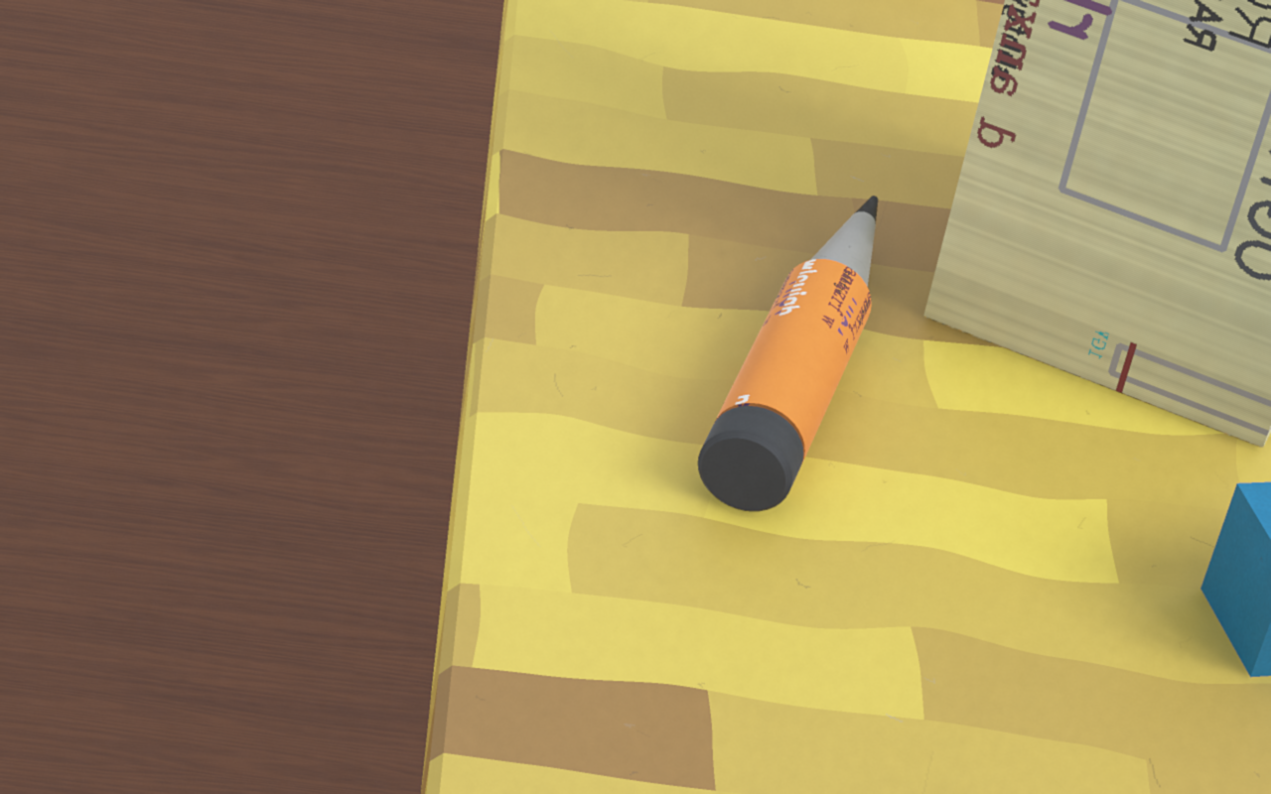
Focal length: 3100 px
In the real scene, the spot at column 768, row 429 and the marker @ column 791, row 372 are separated by 18 millimeters, point to point.
From the lens, the marker @ column 791, row 372 is about 564 millimeters away.
Between the spot at column 1186, row 253 and the spot at column 311, row 601, the one lying at greater depth is the spot at column 311, row 601.
The 3D distance between the spot at column 1113, row 152 and the spot at column 1186, row 253 comes to 24 millimeters.
The spot at column 1113, row 152 lies at roughly 578 millimeters from the camera.
From the lens, the spot at column 686, row 682 is about 520 millimeters away.
The distance between the lens and the spot at column 768, row 429 is 550 millimeters.
